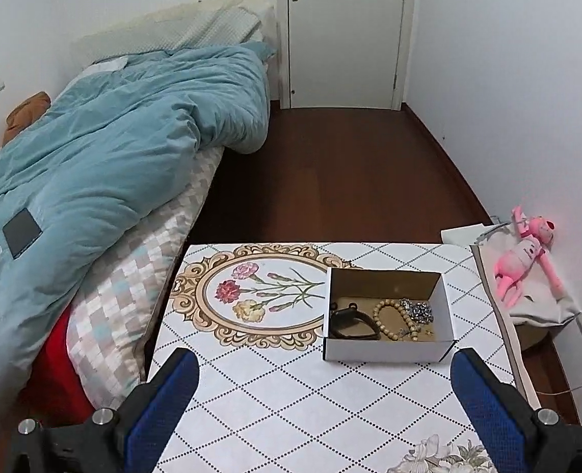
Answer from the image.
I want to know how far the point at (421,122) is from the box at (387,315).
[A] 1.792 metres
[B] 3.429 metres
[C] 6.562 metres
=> A
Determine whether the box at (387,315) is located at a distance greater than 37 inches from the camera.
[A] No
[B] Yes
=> A
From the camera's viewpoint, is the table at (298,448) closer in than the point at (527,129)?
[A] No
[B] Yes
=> B
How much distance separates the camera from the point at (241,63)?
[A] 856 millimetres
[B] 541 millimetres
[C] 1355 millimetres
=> C
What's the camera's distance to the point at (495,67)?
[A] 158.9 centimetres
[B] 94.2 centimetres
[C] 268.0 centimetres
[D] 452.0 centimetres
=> B
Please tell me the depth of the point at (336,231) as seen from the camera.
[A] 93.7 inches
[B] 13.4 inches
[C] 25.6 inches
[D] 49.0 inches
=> D
